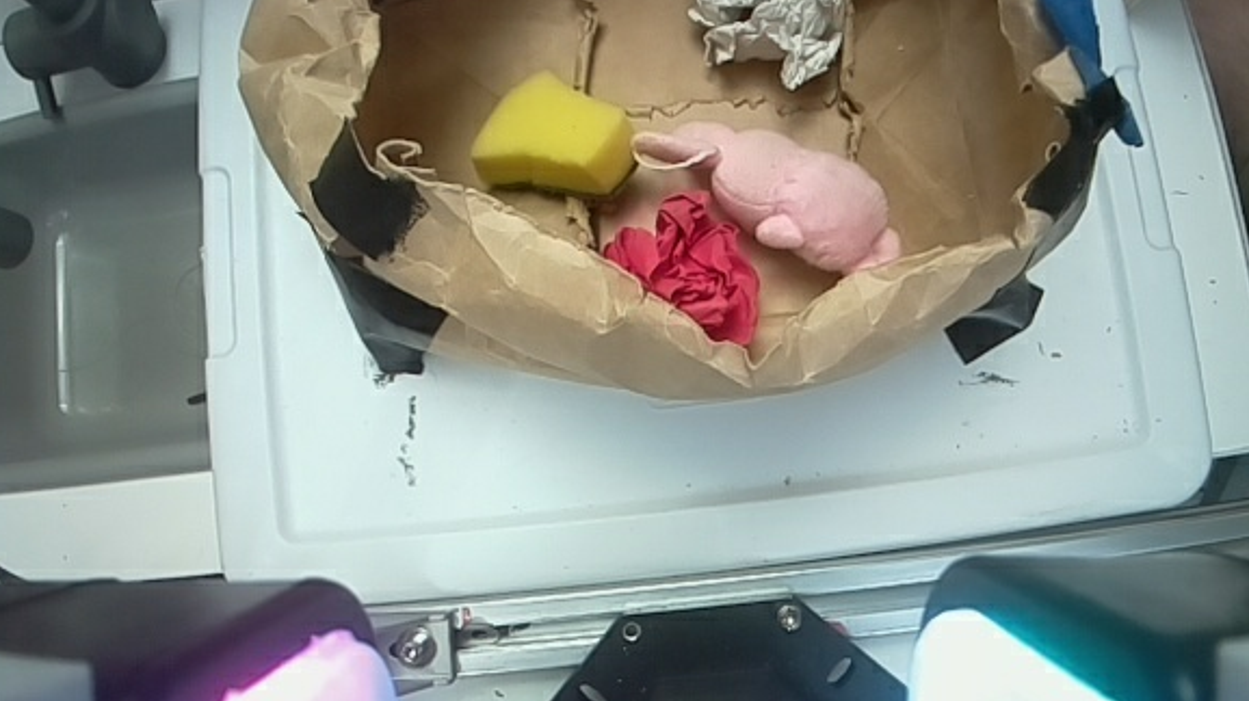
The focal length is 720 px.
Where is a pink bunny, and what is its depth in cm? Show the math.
Pixel: (791, 195)
Edges: (636, 135), (900, 240)
Apparent size = √((900 − 636)² + (240 − 135)²) = 284 px
Physical size ≈ 10.3 cm
Distance from the camera = focal length × physical size ÷ apparent size = 720 × 10.3 ÷ 284 = 26.1 cm
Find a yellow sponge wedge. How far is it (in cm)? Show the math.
Pixel: (550, 137)
Edges: (550, 190), (560, 80)
Apparent size = √((560 − 550)² + (190 − 80)²) = 110 px
Physical size ≈ 4.1 cm
Distance from the camera = focal length × physical size ÷ apparent size = 720 × 4.1 ÷ 110 = 26.8 cm
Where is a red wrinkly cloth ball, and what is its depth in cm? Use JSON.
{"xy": [691, 265], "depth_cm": 26.1}
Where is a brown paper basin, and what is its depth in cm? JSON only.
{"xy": [537, 323], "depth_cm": 17.7}
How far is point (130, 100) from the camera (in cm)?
33.6
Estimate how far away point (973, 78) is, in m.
0.285
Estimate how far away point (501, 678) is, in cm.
30.1
